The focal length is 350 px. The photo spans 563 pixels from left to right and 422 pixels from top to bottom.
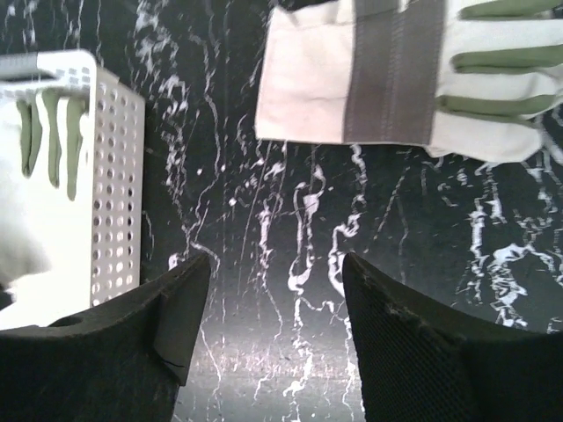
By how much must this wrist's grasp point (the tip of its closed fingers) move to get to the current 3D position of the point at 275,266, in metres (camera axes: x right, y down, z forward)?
(-0.004, 0.031, 0.187)

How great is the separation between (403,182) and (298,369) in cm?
20.1

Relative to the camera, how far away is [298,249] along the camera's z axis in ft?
1.086

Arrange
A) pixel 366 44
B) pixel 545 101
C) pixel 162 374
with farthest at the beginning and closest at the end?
pixel 366 44
pixel 545 101
pixel 162 374

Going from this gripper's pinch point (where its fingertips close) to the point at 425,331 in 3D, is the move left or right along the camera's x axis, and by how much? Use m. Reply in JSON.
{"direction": "right", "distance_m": 0.031}

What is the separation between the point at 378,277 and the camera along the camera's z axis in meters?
0.111

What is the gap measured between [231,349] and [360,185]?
0.204 m

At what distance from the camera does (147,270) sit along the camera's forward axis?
1.214 feet

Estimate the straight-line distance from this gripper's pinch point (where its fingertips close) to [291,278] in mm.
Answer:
188

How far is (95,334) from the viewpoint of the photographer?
6.2 cm

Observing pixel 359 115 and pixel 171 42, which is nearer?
pixel 359 115

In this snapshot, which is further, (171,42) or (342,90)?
(171,42)

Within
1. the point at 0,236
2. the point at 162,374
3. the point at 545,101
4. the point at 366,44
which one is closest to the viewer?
the point at 162,374

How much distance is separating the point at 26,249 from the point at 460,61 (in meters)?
0.440

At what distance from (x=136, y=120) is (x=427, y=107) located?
0.282m

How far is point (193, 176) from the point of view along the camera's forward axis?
14.17 inches

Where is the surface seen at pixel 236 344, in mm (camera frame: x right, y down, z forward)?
(-46, 129, 344)

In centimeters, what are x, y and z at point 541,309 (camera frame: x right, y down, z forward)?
(21.3, 7.8, 28.1)

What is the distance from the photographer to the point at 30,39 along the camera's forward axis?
41.9 cm

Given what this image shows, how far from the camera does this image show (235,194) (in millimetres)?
348

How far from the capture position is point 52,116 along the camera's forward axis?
0.332 metres

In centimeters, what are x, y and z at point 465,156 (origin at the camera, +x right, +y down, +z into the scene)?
(16.0, -5.0, 29.8)

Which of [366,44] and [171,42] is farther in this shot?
[171,42]

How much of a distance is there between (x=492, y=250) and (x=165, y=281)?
0.283 metres

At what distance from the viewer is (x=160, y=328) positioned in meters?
0.090

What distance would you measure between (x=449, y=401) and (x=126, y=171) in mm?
341

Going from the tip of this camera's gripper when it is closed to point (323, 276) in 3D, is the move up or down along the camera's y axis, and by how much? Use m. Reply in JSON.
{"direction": "down", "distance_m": 0.038}
